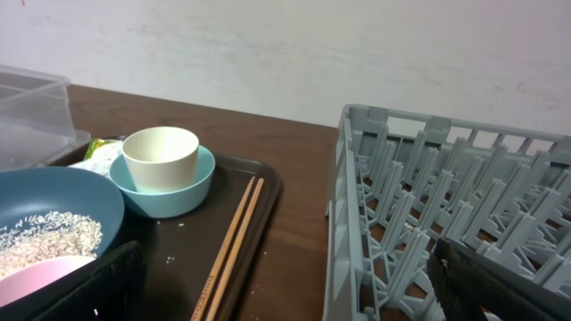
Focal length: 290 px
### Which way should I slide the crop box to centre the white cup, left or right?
Left

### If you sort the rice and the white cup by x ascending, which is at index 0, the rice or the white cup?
The rice

